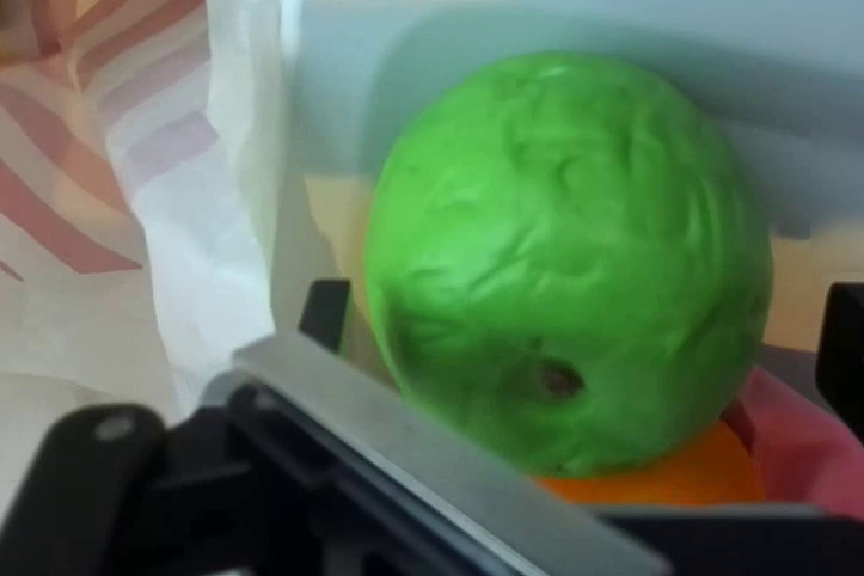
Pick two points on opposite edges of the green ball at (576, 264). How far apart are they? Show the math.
True span ≈ 7.4 cm
Edge pixels: (392, 150), (747, 371)
Span in pixels = √((747 - 392)² + (371 - 150)²) = 418 px
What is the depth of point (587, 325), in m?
0.139
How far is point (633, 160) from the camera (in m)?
0.143
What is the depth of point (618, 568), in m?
0.074
